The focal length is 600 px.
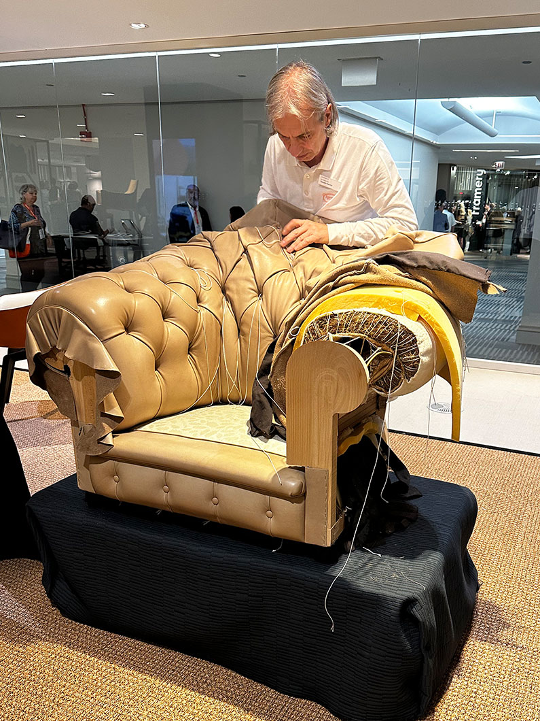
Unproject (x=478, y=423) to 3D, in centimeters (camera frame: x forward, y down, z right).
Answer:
(311, 33, 109)

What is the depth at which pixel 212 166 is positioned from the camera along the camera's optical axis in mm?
4336

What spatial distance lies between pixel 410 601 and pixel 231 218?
3.56m

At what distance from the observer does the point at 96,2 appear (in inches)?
128

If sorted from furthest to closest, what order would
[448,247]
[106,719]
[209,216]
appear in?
[209,216] → [448,247] → [106,719]

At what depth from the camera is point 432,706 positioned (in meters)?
1.36

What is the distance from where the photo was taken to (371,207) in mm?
1944

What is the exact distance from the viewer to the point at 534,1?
3064 mm

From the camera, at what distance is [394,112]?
3768 millimetres

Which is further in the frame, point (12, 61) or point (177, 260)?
point (12, 61)

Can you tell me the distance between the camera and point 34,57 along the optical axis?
467cm

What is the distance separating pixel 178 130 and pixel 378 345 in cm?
362

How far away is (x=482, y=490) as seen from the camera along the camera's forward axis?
7.79 ft

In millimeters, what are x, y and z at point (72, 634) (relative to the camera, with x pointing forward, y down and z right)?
(1602, 736, -531)

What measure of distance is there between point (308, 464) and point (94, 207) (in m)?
4.12

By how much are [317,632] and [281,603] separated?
0.10 m

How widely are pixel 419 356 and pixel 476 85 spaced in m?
3.07

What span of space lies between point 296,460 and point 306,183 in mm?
1029

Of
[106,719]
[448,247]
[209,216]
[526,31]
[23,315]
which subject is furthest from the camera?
[209,216]

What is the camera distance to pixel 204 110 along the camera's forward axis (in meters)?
4.23

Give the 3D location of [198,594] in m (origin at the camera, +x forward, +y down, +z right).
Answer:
(1.45, 0.57, -0.17)

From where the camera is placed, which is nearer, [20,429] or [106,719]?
[106,719]

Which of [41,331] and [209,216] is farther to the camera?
[209,216]
